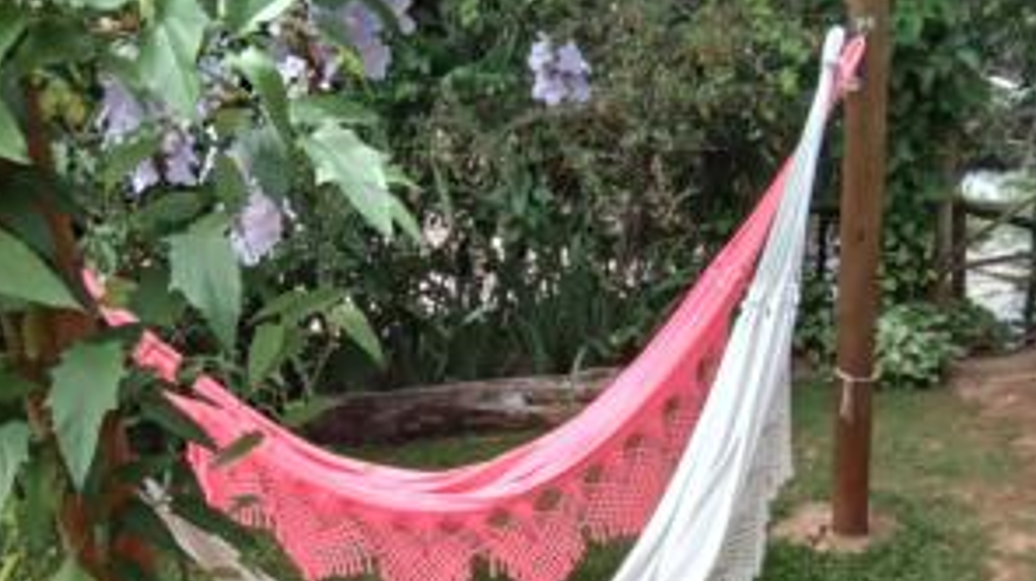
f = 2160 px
Prompt: Estimate the real-world distance between the green leaf located at column 85, row 400 and the pink hammock fabric located at column 477, row 495. In centimetres, please. A rough figure will do. Say it as you would aloud.
Response: Two hundred one centimetres

Prompt: What distance is there between pixel column 785, row 218 and pixel column 971, row 568 (centimetres)? A rough figure will do. Say it as you would aloud.
Response: One hundred thirteen centimetres

Prompt: What's the distance between pixel column 754, row 306 and pixel column 19, row 15 (centimetres)? A rough figure will do. Say it as you would aloud.
Response: Two hundred twenty-two centimetres

Prompt: Identify the one closer to the camera: the green leaf located at column 85, row 400 or the pink hammock fabric located at column 477, row 495.
Response: The green leaf

